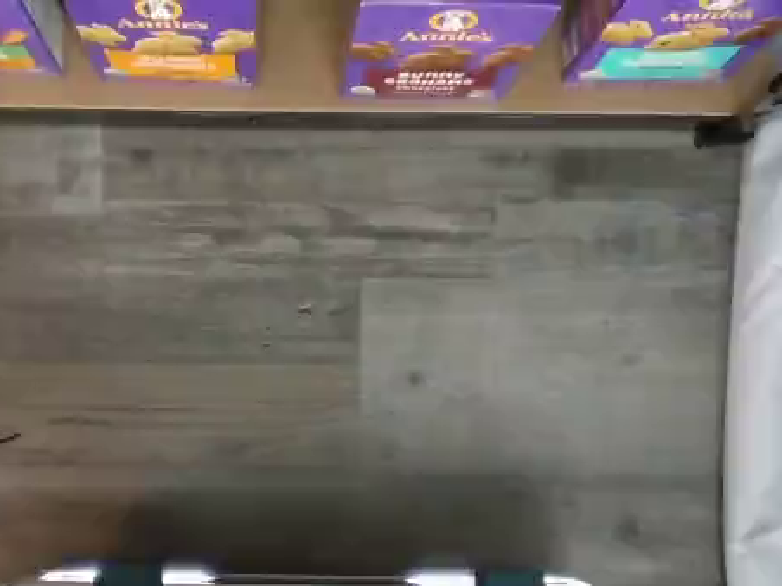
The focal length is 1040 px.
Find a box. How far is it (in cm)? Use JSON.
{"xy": [450, 49], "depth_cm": 80.0}
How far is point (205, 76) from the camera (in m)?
0.90
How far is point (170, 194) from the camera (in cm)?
100.1
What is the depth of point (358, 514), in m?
1.00
